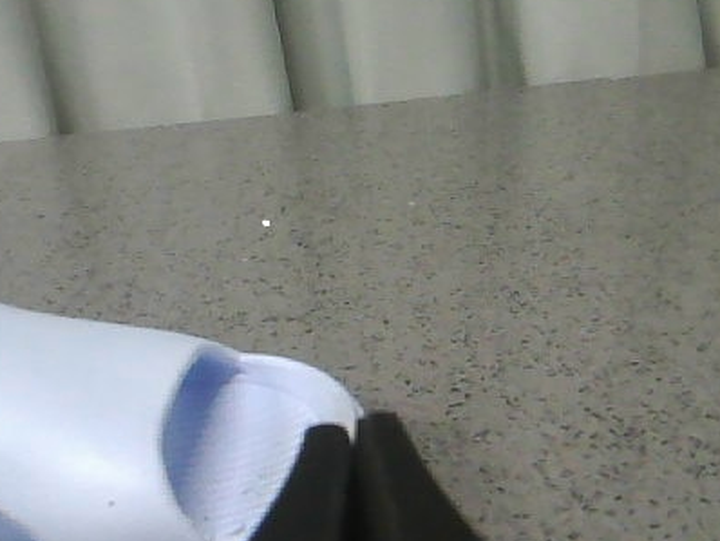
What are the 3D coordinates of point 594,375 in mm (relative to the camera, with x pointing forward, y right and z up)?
(289, 76, -34)

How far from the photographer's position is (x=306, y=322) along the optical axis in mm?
341

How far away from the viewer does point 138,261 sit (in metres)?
0.41

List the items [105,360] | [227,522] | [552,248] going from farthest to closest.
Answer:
[552,248]
[105,360]
[227,522]

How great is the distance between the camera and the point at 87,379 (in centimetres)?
22.9

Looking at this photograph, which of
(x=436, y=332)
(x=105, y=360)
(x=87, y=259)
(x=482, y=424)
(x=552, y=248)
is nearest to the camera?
(x=105, y=360)

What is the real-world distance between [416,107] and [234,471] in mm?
404

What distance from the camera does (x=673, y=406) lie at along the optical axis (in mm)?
271

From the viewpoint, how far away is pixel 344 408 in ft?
0.78

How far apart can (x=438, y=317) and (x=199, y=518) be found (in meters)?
0.14

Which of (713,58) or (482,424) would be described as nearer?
(482,424)

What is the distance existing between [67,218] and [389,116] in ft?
0.73

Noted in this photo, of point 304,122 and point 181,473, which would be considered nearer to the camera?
point 181,473

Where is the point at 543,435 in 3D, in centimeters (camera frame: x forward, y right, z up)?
(26.3, 5.4, -4.8)

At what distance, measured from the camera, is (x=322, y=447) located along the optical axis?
104mm

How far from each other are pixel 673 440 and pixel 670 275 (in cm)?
10.6

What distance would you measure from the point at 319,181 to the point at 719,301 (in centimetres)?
22.8

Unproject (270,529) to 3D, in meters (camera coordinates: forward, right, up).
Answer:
(0.086, -0.009, -0.025)

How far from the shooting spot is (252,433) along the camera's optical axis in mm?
250

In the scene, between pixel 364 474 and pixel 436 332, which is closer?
pixel 364 474

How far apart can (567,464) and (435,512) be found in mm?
173

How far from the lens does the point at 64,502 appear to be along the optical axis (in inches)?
8.01

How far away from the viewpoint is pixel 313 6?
601mm
